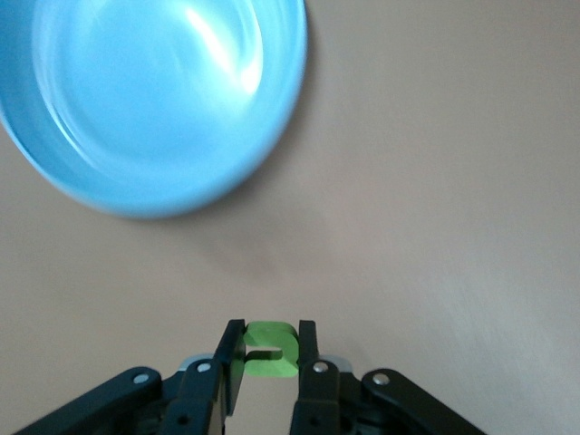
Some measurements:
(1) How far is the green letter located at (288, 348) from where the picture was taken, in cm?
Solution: Somewhere near 15.2 centimetres.
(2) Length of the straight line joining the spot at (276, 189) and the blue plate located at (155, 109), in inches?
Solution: roughly 3.6 inches
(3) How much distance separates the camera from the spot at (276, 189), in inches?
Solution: I'd estimate 8.7 inches.
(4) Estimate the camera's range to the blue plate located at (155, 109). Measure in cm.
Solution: Somewhere near 22.0 centimetres.
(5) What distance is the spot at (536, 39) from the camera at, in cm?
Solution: Looks like 19.6 centimetres.
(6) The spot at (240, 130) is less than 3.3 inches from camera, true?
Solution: No
